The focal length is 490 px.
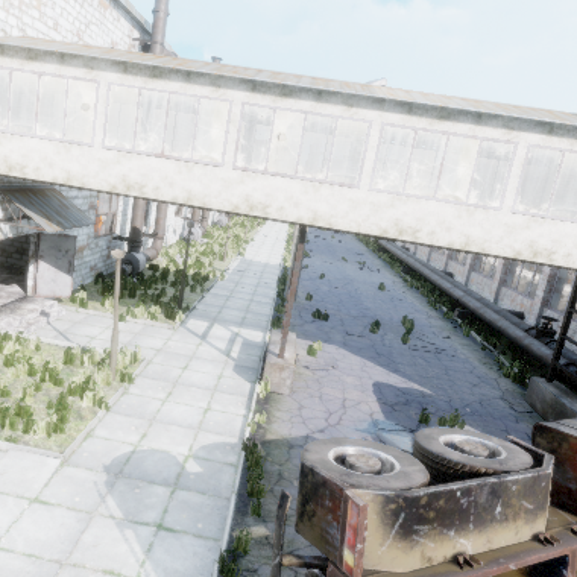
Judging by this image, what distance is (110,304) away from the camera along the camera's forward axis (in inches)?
669

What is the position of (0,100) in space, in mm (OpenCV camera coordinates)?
(-7539, -4912, 11876)

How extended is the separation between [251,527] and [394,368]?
381 inches

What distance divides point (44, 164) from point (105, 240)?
389 inches

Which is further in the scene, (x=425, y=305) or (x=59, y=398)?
(x=425, y=305)

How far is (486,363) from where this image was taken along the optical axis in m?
18.9

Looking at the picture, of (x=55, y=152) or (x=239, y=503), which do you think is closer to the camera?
(x=239, y=503)

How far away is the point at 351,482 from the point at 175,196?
8.60 meters

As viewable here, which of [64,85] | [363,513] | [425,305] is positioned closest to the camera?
[363,513]

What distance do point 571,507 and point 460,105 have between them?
8329 millimetres

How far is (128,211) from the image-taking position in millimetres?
23201

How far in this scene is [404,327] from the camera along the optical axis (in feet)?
70.7

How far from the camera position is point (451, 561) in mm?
4723

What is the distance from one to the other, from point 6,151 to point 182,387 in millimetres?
7302

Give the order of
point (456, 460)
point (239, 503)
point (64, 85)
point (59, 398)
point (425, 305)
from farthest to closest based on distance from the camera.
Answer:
1. point (425, 305)
2. point (64, 85)
3. point (59, 398)
4. point (239, 503)
5. point (456, 460)

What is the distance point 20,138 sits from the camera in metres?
11.2

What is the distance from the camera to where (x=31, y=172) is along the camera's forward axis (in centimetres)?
1136

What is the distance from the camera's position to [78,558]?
21.3ft

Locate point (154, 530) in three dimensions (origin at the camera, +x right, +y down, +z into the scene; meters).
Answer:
(-2.06, 3.63, 7.28)

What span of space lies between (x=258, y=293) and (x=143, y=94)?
1138 centimetres

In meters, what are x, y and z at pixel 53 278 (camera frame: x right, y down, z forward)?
(-7.96, -0.35, 15.70)

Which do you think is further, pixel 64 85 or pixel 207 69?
pixel 64 85

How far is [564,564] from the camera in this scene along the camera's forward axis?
17.3 feet
